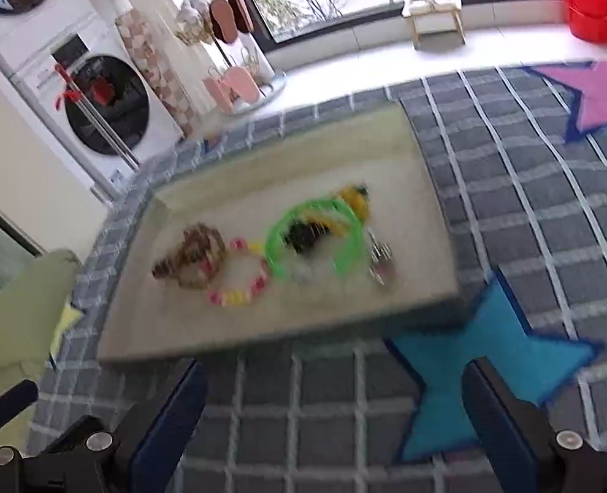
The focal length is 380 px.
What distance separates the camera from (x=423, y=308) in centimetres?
19.3

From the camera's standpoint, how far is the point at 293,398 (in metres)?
0.22

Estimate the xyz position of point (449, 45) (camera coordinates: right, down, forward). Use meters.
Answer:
(0.665, -0.959, 1.504)

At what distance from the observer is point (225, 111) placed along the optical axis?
184.9 cm

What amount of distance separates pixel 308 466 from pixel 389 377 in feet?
0.23

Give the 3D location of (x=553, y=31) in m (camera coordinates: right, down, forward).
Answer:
(1.164, -1.059, 1.294)

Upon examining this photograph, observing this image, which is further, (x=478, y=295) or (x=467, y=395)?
(x=478, y=295)

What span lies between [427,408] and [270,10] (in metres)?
2.12

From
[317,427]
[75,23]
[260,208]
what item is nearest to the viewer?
[317,427]

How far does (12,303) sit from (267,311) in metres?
0.73

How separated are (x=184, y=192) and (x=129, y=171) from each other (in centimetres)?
135.5

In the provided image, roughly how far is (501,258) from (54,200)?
3.766 ft

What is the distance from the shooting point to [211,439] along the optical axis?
22.6 centimetres

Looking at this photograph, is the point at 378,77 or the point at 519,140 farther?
the point at 378,77

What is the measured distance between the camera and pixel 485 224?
24.0 centimetres

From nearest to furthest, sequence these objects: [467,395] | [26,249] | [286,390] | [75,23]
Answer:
[467,395] → [286,390] → [26,249] → [75,23]

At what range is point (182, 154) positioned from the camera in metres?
0.50

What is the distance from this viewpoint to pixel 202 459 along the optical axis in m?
0.22

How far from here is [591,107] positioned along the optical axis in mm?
259

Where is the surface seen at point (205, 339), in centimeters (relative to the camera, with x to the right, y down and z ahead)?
(-7.6, 7.0, 27.7)

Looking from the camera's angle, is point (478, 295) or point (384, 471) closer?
point (384, 471)

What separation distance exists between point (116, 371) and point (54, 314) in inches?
16.18

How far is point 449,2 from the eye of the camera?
4.407 ft
